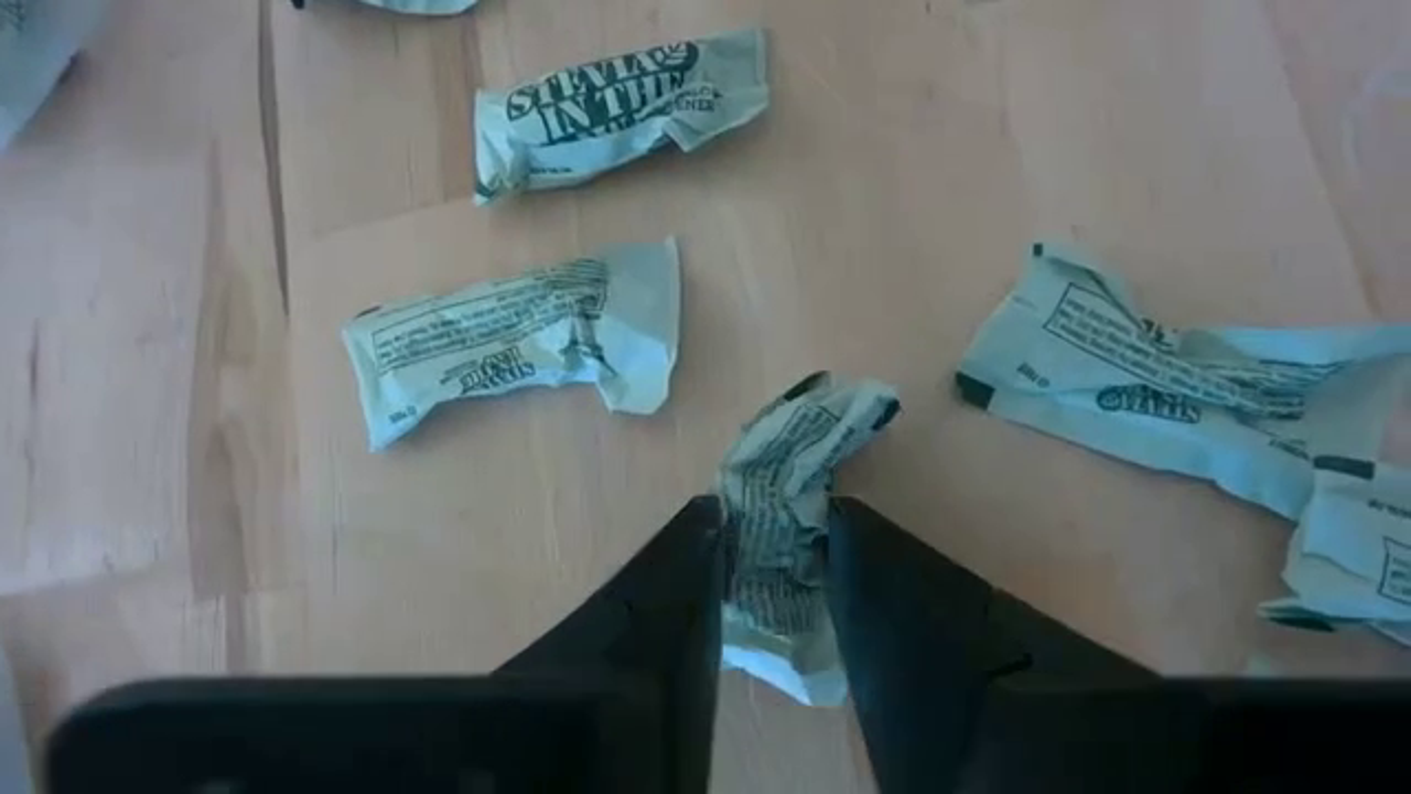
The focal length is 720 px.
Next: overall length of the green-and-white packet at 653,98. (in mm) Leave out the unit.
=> 50
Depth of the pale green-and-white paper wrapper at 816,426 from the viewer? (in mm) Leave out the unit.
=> 100
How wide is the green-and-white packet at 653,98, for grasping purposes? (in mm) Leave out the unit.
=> 16
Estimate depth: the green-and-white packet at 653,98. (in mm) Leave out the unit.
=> 116
